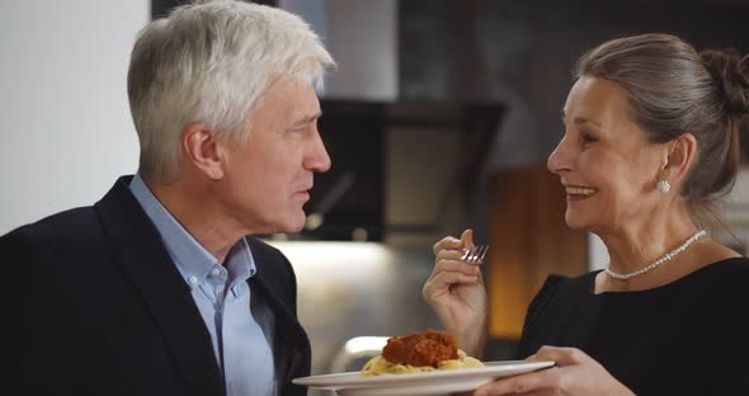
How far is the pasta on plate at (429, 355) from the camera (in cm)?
184.3
